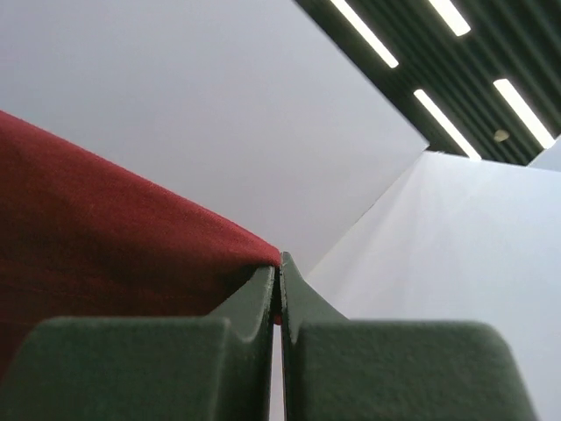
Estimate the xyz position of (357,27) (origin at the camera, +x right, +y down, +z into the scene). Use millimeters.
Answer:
(697, -1704, 3119)

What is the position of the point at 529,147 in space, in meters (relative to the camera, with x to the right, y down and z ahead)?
(2.116, -0.568, 2.903)

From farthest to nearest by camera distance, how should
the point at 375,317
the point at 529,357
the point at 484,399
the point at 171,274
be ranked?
1. the point at 375,317
2. the point at 529,357
3. the point at 171,274
4. the point at 484,399

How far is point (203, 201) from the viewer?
781mm

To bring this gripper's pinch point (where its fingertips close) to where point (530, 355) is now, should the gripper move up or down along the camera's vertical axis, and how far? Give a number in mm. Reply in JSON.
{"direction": "down", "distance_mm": 134}

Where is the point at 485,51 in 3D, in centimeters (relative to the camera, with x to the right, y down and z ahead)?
(147.2, -117.4, 245.1)

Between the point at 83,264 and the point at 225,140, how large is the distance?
26.00 inches

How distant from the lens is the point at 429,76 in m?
3.062

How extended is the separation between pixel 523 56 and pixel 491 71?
0.848 feet

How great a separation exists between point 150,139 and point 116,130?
71 millimetres

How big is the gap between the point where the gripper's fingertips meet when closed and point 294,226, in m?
0.679

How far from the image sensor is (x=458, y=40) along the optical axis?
2538mm

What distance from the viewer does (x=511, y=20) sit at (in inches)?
84.52

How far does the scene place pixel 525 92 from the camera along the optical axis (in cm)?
249.6

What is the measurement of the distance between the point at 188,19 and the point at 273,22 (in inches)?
6.81

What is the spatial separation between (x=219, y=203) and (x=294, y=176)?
0.595ft

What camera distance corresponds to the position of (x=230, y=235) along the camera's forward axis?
0.432 ft

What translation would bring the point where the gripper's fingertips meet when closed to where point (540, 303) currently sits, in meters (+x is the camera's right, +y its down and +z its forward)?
(0.305, 0.084, 0.249)

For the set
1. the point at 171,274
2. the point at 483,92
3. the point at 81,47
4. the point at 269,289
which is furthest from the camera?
the point at 483,92

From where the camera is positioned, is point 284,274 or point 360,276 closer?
point 284,274

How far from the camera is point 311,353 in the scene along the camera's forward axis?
0.109ft

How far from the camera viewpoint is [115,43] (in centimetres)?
68.5

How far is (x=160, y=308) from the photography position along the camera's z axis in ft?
0.440

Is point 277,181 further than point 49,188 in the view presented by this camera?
Yes

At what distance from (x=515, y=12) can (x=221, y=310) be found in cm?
282.3

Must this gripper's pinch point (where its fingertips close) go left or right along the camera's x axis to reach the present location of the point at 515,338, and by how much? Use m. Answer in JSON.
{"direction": "right", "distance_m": 0.272}

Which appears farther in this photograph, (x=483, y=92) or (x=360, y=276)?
(x=483, y=92)
